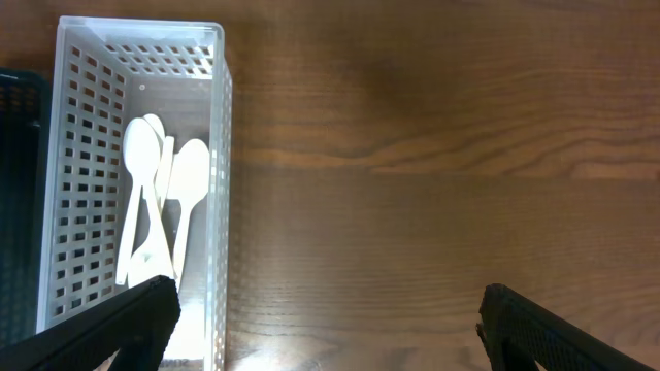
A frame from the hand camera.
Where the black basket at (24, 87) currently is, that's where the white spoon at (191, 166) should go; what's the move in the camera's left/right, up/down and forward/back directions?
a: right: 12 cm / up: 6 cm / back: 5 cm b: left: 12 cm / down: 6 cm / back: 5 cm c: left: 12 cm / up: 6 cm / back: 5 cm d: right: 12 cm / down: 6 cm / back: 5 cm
c
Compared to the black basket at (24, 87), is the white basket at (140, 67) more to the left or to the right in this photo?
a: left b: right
b
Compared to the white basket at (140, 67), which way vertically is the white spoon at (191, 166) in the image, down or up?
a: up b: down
b
